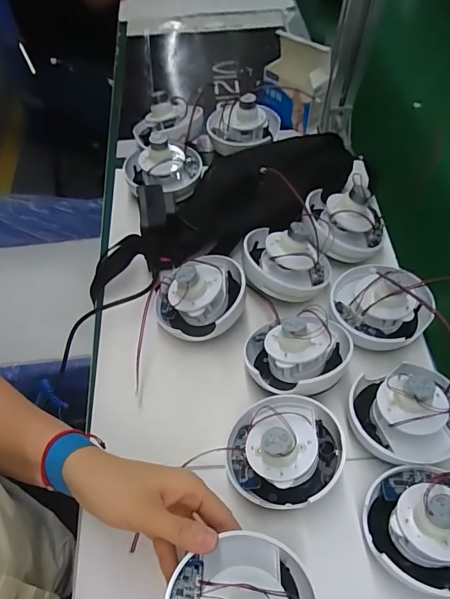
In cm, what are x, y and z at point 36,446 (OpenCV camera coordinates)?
(-15.2, 11.9, 29.7)

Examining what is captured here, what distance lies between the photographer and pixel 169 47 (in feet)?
3.069

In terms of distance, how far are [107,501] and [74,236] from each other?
756 millimetres

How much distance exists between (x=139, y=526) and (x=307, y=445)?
158 mm

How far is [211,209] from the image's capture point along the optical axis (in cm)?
53.1

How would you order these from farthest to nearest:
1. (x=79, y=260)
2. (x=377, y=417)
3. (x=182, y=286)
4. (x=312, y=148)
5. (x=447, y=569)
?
(x=79, y=260)
(x=312, y=148)
(x=182, y=286)
(x=377, y=417)
(x=447, y=569)

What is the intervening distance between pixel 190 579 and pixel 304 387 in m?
0.201

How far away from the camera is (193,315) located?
44.3cm

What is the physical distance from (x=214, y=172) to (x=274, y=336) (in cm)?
30.1

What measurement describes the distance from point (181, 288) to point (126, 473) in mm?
217

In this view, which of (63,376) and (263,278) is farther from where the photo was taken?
(63,376)

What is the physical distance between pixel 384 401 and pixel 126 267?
0.334 meters

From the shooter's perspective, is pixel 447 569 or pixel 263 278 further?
pixel 263 278

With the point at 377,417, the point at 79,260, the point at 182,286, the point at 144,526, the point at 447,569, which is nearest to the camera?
the point at 144,526

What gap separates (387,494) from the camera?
325mm

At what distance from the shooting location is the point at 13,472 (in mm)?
312

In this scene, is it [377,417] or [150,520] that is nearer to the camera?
[150,520]

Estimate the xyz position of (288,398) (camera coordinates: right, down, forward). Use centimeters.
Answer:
(6.2, 9.8, 37.6)

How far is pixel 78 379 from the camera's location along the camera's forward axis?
0.631m

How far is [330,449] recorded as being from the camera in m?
0.345

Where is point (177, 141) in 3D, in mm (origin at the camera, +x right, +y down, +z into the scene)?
(-67, -200, 626)

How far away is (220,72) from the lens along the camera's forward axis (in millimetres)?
862

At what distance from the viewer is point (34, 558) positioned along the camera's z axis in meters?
0.303
